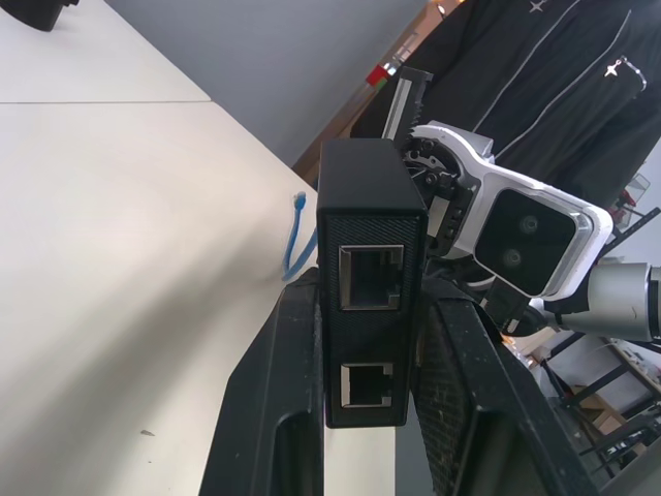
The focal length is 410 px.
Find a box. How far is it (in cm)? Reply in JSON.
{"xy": [370, 280], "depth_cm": 8.0}
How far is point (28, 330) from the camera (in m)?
0.192
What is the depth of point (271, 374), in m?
0.063
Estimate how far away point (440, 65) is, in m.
0.855
